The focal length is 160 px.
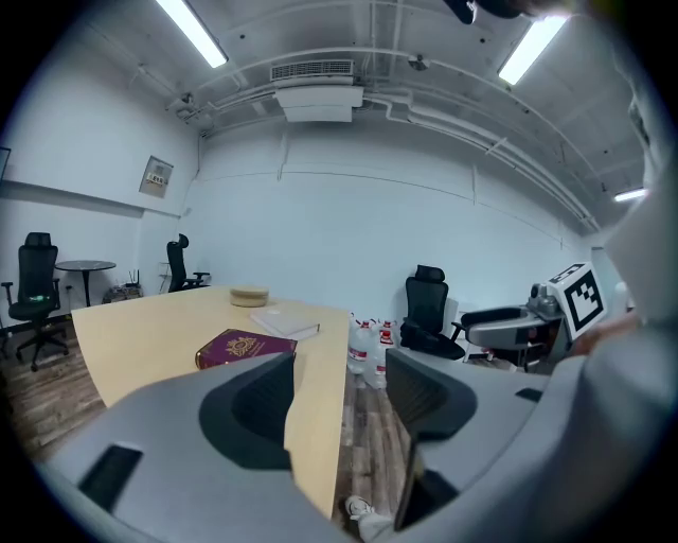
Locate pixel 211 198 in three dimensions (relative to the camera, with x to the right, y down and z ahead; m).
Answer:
(-1.981, -1.154, 1.956)

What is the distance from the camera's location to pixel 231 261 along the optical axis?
195.5 cm

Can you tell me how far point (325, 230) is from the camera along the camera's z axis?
5.970ft

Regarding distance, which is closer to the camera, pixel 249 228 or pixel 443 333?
pixel 443 333

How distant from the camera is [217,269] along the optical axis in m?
1.984

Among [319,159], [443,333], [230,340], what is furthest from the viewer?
[319,159]

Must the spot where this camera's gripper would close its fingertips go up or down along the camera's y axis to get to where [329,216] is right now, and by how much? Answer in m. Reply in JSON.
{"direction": "up", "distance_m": 0.713}

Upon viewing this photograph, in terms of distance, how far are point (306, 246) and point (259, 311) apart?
128.8 centimetres

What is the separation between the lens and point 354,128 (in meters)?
1.736

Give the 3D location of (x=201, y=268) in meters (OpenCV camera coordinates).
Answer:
(-2.111, -0.066, 2.014)

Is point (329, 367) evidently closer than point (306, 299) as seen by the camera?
Yes

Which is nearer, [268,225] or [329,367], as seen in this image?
[329,367]

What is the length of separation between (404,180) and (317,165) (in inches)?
43.28

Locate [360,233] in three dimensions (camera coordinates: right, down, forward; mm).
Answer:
(246, -450, 1785)

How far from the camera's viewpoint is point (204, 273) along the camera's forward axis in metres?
1.918

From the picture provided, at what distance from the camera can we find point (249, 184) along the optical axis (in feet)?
6.195

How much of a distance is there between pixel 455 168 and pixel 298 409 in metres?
2.722

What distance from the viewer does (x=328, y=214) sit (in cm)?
180.8

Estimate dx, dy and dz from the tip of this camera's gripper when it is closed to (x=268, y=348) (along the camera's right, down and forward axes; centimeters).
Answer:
(-18.9, 14.0, 25.9)

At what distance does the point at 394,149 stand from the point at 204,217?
9.551ft

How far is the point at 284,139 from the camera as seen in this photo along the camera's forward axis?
176.6 cm

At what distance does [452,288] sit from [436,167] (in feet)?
5.194

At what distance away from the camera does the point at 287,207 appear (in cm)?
185.1

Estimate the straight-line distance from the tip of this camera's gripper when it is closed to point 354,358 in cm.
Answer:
155.2

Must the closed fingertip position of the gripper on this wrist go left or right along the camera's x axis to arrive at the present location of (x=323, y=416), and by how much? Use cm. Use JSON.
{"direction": "left", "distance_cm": 3.7}

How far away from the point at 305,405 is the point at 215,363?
0.214m

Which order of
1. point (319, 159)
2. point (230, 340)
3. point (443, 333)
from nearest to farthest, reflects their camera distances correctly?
point (230, 340)
point (443, 333)
point (319, 159)
